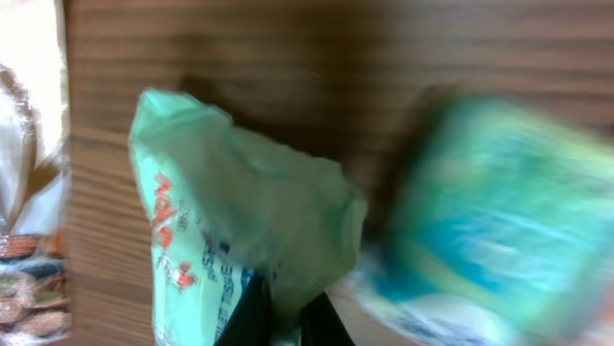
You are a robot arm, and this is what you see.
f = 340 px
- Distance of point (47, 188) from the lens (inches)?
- 5.2 in.
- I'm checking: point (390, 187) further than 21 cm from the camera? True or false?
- False.
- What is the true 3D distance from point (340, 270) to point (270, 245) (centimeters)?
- 1.9 cm.
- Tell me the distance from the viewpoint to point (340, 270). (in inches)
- 3.5 in.
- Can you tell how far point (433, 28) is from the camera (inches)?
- 3.9 in.
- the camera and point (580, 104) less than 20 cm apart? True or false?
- True.
